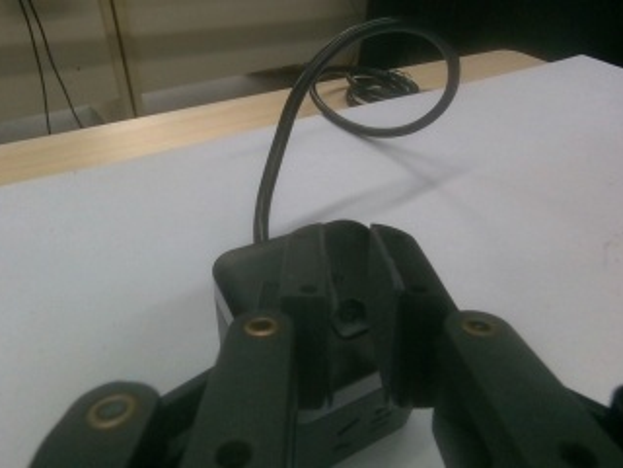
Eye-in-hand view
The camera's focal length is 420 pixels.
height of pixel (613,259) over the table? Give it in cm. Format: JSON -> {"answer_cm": 0.0}
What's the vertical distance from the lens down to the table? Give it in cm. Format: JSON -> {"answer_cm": 15.6}
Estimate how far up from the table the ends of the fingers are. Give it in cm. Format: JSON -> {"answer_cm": 7.8}
